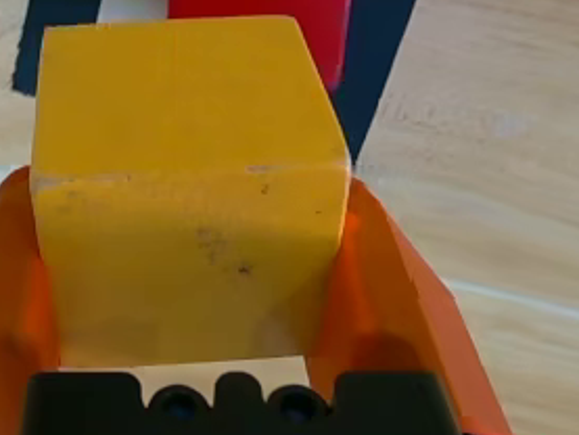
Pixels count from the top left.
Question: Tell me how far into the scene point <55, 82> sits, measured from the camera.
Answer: Roughly 12.1 centimeters from the viewpoint.

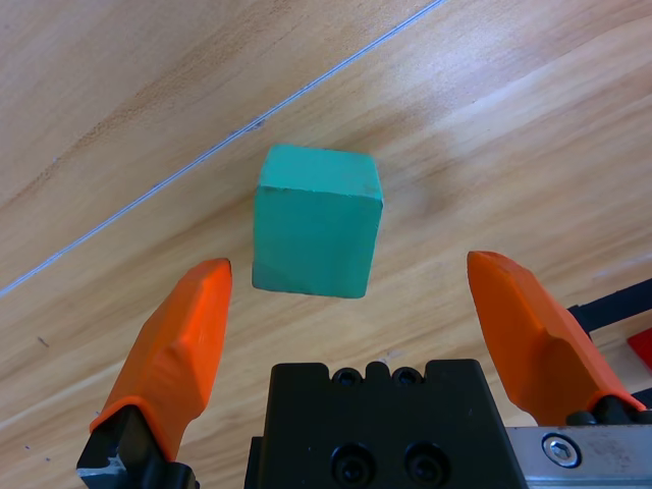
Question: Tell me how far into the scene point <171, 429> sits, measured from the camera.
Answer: Roughly 9.1 centimeters from the viewpoint.

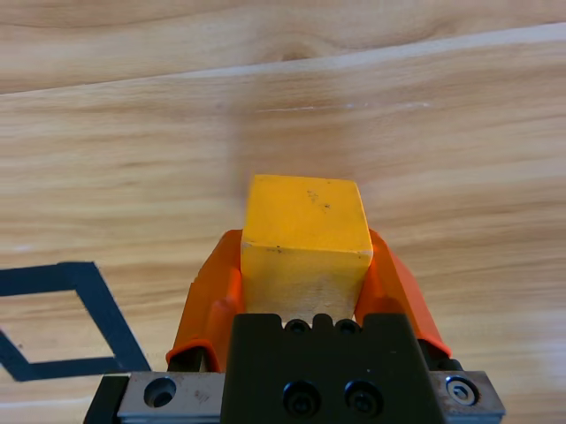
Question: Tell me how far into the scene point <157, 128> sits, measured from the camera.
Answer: Roughly 14.4 centimeters from the viewpoint.

